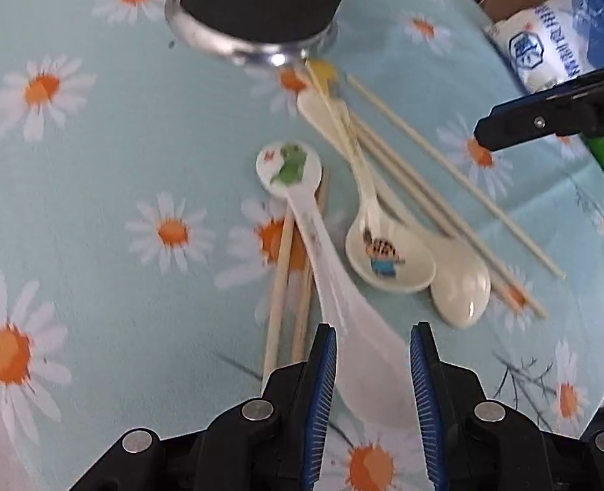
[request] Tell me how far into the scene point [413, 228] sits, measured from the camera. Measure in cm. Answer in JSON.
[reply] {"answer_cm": 20.2}
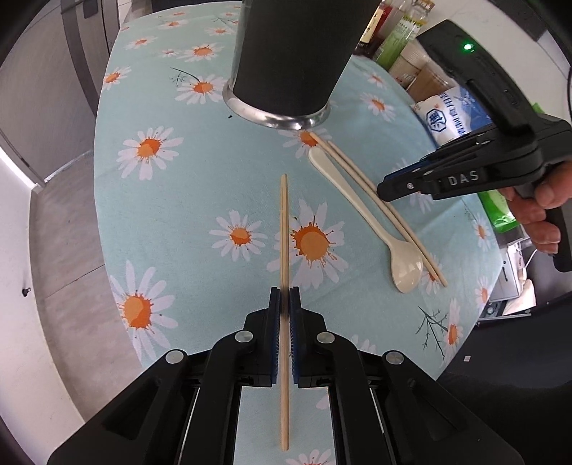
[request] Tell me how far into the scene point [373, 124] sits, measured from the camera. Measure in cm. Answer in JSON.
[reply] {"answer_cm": 24.1}
